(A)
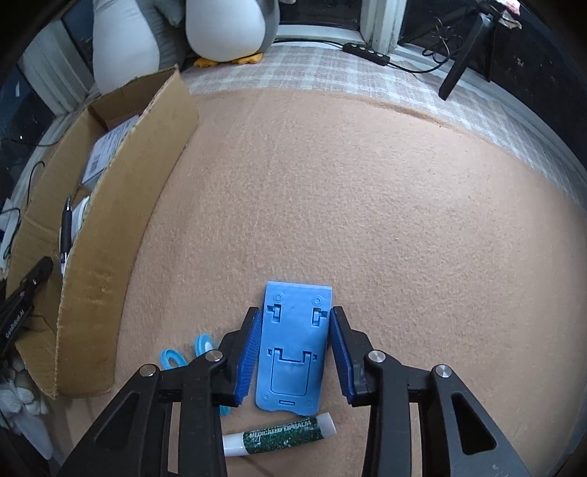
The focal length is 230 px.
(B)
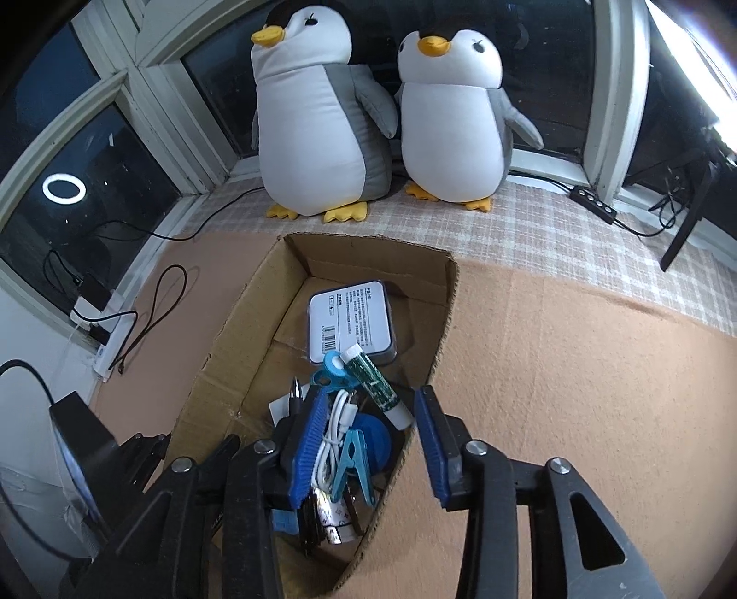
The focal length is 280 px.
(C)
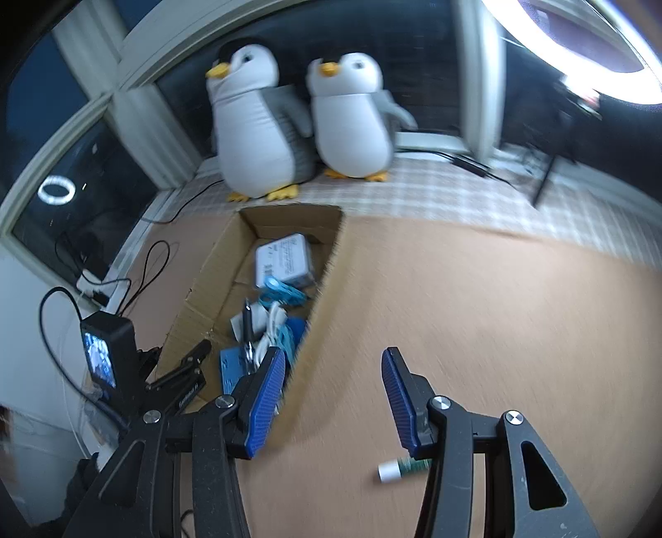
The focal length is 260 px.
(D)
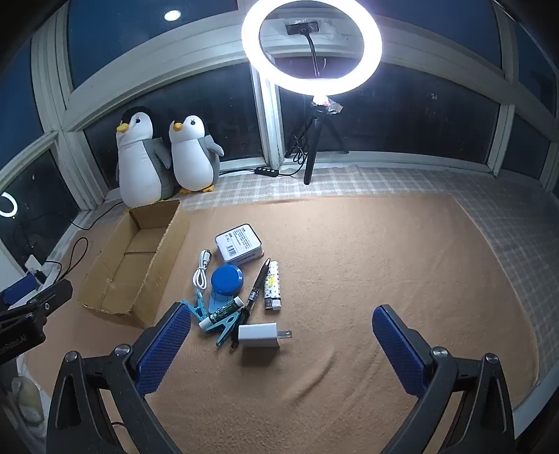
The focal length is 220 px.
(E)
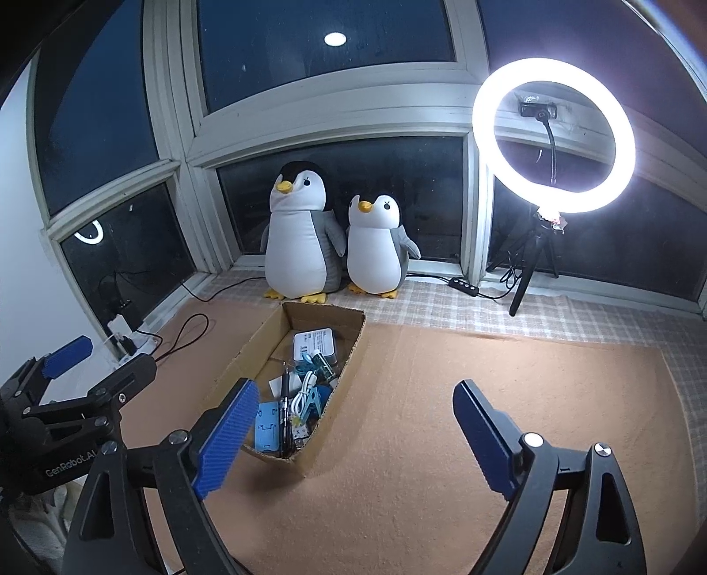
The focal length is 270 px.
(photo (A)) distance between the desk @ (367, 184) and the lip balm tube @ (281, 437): 17.2 centimetres.
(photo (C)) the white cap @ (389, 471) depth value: 18.3 centimetres.
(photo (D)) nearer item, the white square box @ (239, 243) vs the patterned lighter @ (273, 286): The patterned lighter.
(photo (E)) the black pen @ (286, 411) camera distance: 34.8 centimetres.
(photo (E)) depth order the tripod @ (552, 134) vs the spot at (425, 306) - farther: The spot at (425, 306).
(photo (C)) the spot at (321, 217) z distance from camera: 30.1 centimetres.
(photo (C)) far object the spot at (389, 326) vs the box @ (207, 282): The box @ (207, 282).
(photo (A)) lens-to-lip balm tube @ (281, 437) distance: 9.5 centimetres.
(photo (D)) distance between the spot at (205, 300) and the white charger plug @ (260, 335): 12.4 centimetres.
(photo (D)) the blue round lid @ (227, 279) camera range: 31.6 centimetres.
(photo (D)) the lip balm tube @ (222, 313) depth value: 28.1 centimetres.
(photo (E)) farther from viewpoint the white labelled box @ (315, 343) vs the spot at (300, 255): The spot at (300, 255).
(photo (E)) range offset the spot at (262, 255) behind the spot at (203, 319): 17.7 centimetres.
